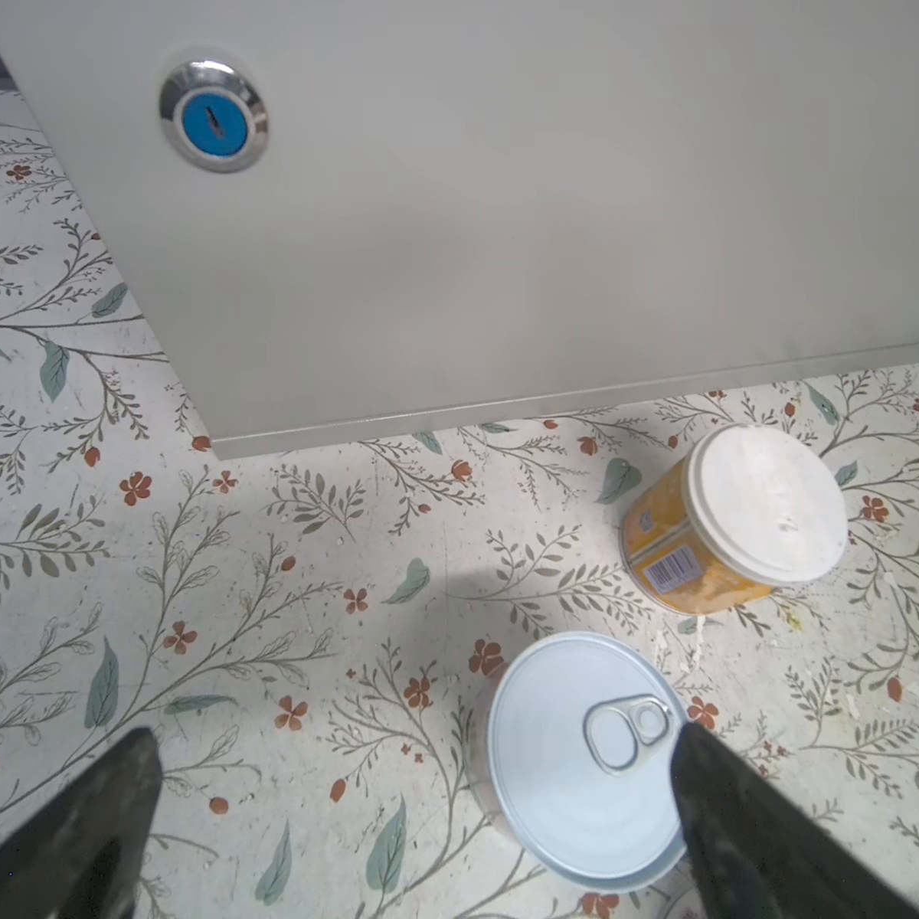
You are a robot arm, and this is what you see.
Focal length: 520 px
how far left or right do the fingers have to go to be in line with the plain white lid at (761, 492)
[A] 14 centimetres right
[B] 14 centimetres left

A

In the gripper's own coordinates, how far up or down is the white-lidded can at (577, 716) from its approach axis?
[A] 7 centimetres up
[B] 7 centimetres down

B

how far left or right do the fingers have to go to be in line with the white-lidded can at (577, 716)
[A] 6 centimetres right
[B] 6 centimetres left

A

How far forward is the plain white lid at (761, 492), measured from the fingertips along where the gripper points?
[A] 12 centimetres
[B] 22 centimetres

A

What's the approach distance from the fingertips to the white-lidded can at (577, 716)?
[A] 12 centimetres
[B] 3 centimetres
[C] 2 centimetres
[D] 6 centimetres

D

